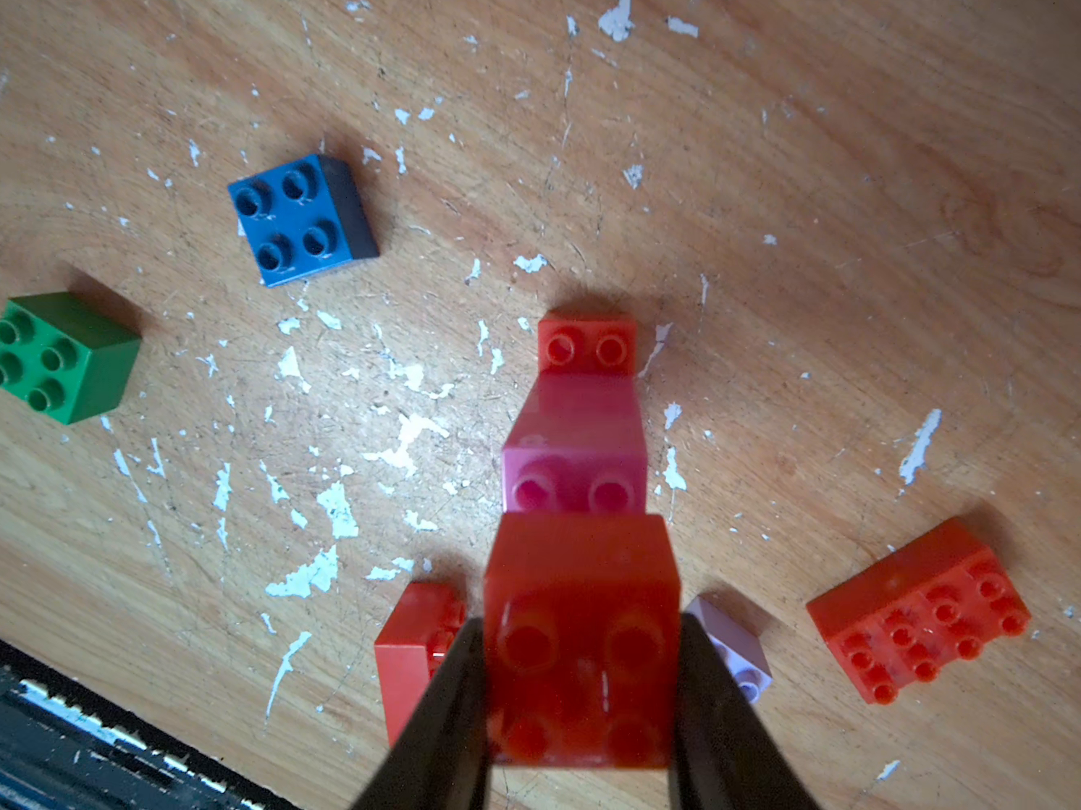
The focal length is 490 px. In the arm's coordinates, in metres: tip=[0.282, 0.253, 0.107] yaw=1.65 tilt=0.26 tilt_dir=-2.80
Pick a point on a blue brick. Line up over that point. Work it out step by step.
Blue brick: at (299, 208)
Where the gripper would land: (584, 643)
Offset right in the image ≈ -0.096 m
Offset up in the image ≈ 0.082 m
Image right, in the arm's axes = (cos(yaw), sin(yaw)) = (cos(1.65), sin(1.65)) = (-0.079, 0.997)
Image up, in the arm's axes = (-sin(yaw), cos(yaw)) = (-0.997, -0.079)
Move = offset right × image right + offset up × image up = -0.096 × (-0.079, 0.997) + 0.082 × (-0.997, -0.079) = (-0.074, -0.102) m
Target = tip + move = (0.282, 0.253) + (-0.074, -0.102) = (0.208, 0.151) m
Length of the move = √((-0.074)² + (-0.102)²) = 0.126 m
Lined up to begin with (within 0.02 m)? 0.126 ≥ 0.02, so no
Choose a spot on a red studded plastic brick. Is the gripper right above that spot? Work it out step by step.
Red studded plastic brick: at (917, 615)
Where the gripper would land: (584, 643)
Offset right in the image ≈ 0.114 m
Offset up in the image ≈ -0.048 m (as if seen from straight overhead; perspective puts the point's pixel above the landing spot)
Image right, in the arm's axes = (cos(yaw), sin(yaw)) = (cos(1.65), sin(1.65)) = (-0.079, 0.997)
Image up, in the arm's axes = (-sin(yaw), cos(yaw)) = (-0.997, -0.079)
Move = offset right × image right + offset up × image up = 0.114 × (-0.079, 0.997) + (-0.048) × (-0.997, -0.079) = (0.039, 0.117) m
Target = tip + move = (0.282, 0.253) + (0.039, 0.117) = (0.321, 0.370) m
Length of the move = √(0.039² + 0.117²) = 0.123 m
Lined up (within 0.02 m)? 0.123 ≥ 0.02, so no
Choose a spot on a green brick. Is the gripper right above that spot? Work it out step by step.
Green brick: at (62, 352)
Where the gripper would land: (584, 643)
Offset right in the image ≈ -0.184 m
Offset up in the image ≈ 0.038 m
Image right, in the arm's axes = (cos(yaw), sin(yaw)) = (cos(1.65), sin(1.65)) = (-0.079, 0.997)
Image up, in the arm's axes = (-sin(yaw), cos(yaw)) = (-0.997, -0.079)
Move = offset right × image right + offset up × image up = -0.184 × (-0.079, 0.997) + 0.038 × (-0.997, -0.079) = (-0.023, -0.186) m
Target = tip + move = (0.282, 0.253) + (-0.023, -0.186) = (0.259, 0.067) m
Length of the move = √((-0.023)² + (-0.186)²) = 0.187 m
Lined up (within 0.02 m)? 0.187 ≥ 0.02, so no
